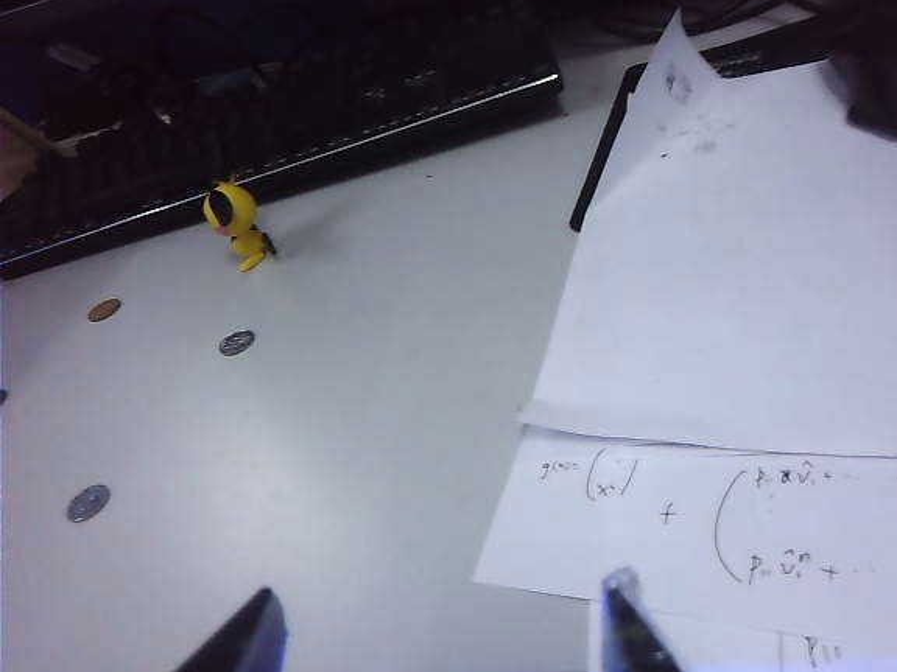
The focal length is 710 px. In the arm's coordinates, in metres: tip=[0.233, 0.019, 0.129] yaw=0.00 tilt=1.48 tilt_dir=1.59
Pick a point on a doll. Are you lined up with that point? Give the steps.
Doll: pixel (235, 223)
Spot straight below the gripper: below the picture
Error right in the picture ≈ -0.181 m
Error up in the picture ≈ 0.310 m
Picture right, in the arm's axes = (cos(yaw), sin(yaw)) = (cos(0.00), sin(0.00)) = (1.000, 0.000)
Picture up, in the arm's axes = (-sin(yaw), cos(yaw)) = (0.000, 1.000)
Move = error right · picture right + error up · picture up = -0.181 · (1.000, 0.000) + 0.310 · (0.000, 1.000) = (-0.181, 0.310) m
Target = tip + move = (0.233, 0.019) + (-0.181, 0.310) = (0.052, 0.329) m
Distance to move = √((-0.181)² + 0.310²) = 0.359 m
Lined up (within 0.02 m)? 0.359 ≥ 0.02, so no
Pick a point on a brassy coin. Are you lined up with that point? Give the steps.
Brassy coin: pixel (103, 308)
Spot straight below the gripper: below the picture
Error right in the picture ≈ -0.287 m
Error up in the picture ≈ 0.302 m
Picture right, in the arm's axes = (cos(yaw), sin(yaw)) = (cos(0.00), sin(0.00)) = (1.000, 0.000)
Picture up, in the arm's axes = (-sin(yaw), cos(yaw)) = (0.000, 1.000)
Move = error right · picture right + error up · picture up = -0.287 · (1.000, 0.000) + 0.302 · (0.000, 1.000) = (-0.287, 0.302) m
Target = tip + move = (0.233, 0.019) + (-0.287, 0.302) = (-0.054, 0.321) m
Distance to move = √((-0.287)² + 0.302²) = 0.417 m
Lined up (within 0.02 m)? 0.417 ≥ 0.02, so no
